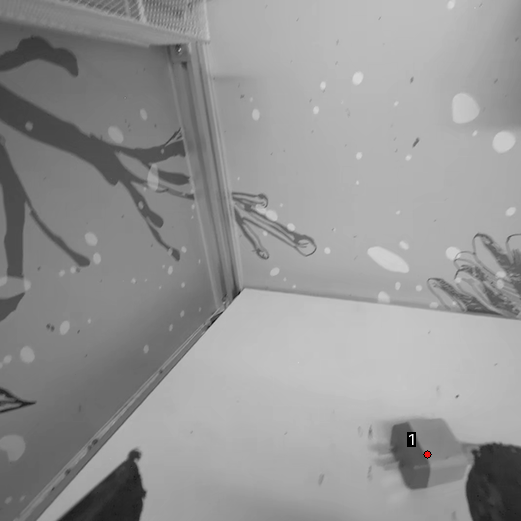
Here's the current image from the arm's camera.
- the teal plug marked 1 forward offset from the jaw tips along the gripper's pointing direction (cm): 10.6
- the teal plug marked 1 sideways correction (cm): right: 9.7
